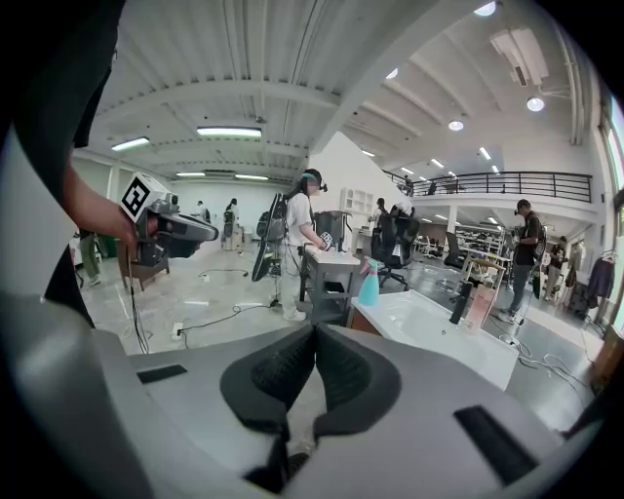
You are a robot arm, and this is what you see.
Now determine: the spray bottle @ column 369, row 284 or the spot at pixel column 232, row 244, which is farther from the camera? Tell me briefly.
The spot at pixel column 232, row 244 sits farther back.
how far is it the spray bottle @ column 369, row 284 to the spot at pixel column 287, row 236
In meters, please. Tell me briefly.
roughly 0.99 m
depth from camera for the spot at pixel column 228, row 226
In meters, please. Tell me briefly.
Around 4.21 m.
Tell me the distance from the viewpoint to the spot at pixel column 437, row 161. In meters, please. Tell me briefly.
Somewhere near 6.01 m.
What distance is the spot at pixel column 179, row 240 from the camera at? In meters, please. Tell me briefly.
Looks like 0.21 m.
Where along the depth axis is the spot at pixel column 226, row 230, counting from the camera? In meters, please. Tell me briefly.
Roughly 4.22 m.
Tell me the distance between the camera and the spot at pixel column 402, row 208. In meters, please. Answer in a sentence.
The spot at pixel column 402, row 208 sits about 1.64 m away.
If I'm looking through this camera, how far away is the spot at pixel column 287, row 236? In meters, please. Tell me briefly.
Roughly 1.40 m from the viewpoint.
